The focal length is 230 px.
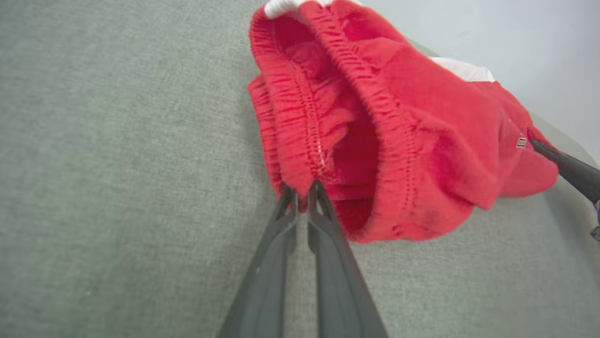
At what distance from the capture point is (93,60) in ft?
0.341

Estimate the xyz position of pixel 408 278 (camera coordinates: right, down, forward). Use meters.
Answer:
(0.055, 0.058, 0.112)

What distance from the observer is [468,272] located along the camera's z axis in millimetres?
127

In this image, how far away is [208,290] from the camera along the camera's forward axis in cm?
8.3

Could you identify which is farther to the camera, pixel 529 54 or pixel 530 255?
pixel 529 54

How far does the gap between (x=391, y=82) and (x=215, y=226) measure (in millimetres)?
96

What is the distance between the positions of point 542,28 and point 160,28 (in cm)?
65.8

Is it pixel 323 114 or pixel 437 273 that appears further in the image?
pixel 437 273

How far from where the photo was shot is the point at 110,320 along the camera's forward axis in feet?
0.234

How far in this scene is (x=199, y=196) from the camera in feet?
0.309

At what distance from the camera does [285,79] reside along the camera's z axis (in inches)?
3.78

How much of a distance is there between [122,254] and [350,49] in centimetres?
11.3

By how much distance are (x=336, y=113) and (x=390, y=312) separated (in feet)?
0.308

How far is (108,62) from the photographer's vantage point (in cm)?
10.6

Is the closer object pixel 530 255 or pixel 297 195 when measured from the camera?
pixel 297 195

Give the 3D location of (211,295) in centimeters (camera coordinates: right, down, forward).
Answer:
(-3.2, 4.9, 8.3)

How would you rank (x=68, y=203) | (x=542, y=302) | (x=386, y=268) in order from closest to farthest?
(x=68, y=203) < (x=386, y=268) < (x=542, y=302)

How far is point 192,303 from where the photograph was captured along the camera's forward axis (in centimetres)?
8.0

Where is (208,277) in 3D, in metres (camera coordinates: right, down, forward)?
(-0.034, 0.043, 0.085)

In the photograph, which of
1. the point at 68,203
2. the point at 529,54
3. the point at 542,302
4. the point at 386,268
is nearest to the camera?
the point at 68,203

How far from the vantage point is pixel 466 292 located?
0.122m

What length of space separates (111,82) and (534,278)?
27.9 cm

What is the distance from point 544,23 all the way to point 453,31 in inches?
6.84
